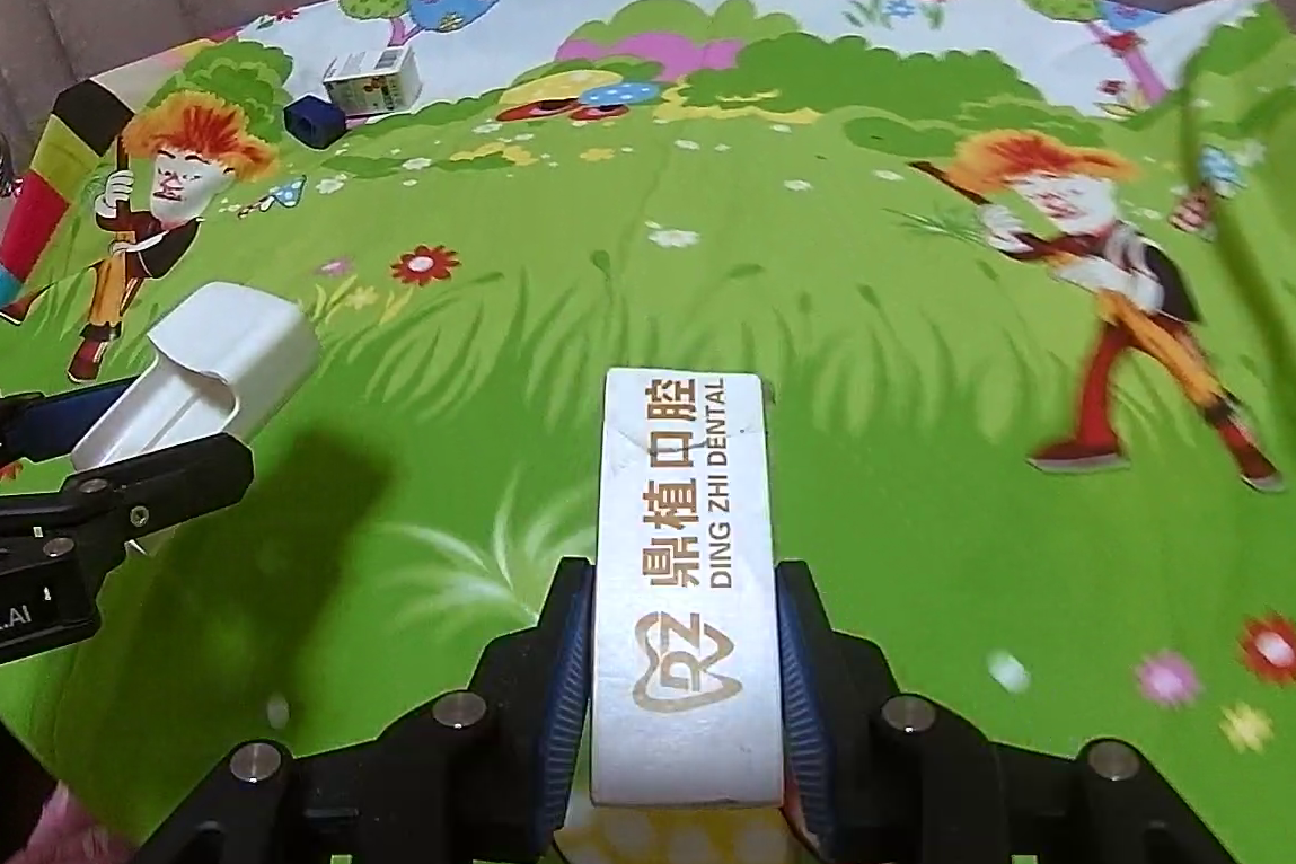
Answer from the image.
Operator: Give the depth of the long white box relative to the camera.
Robot: Around 0.110 m.
Operator: How far is the blue block at pixel (311, 116) from the long white box at pixel (684, 578)?
Robot: I get 0.505 m.
Operator: The long white box: how wide?
Robot: The long white box: about 0.029 m.
Operator: Give the depth of the blue block relative to the camera.
Robot: It's 0.450 m away.
